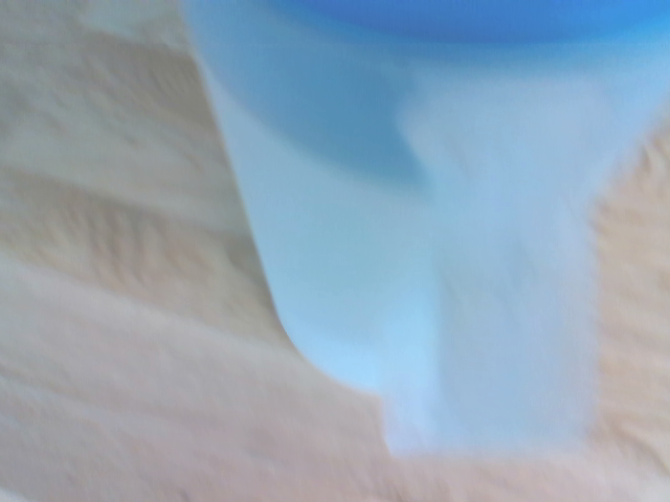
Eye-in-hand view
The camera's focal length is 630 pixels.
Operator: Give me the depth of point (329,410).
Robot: It's roughly 13.2 inches from the lens.
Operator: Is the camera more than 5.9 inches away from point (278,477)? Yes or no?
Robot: Yes.
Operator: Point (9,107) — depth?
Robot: I'd say 16.0 inches.
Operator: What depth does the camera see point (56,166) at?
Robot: Its depth is about 15.4 inches.
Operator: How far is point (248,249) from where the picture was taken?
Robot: Approximately 14.6 inches.
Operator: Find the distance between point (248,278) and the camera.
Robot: Depth: 14.4 inches.
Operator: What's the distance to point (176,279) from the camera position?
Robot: I'd say 14.3 inches.
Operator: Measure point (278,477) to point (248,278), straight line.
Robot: Looks like 4.3 inches.
